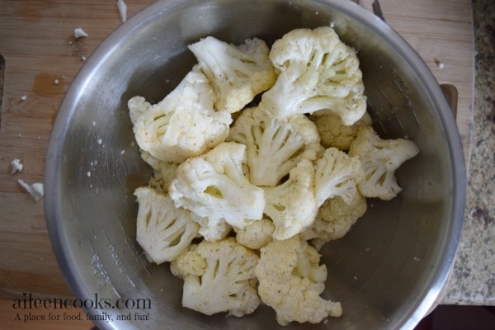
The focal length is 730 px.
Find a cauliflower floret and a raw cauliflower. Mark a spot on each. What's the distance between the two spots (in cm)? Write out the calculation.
Cauliflower floret: pixel (180, 120), depth ≈ 49.6 cm
Raw cauliflower: pixel (315, 76), depth ≈ 48.1 cm
Difference in the image plane ≈ 9.5 cm
Depth difference = 49.6 - 48.1 = 1.5 cm
Total distance = sqrt(difference in the image plane^2 + depth difference^2) = sqrt(9.5^2 + 1.5^2) = 9.6 cm
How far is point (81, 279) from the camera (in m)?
0.47
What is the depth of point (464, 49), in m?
0.54
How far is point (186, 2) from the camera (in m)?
0.47
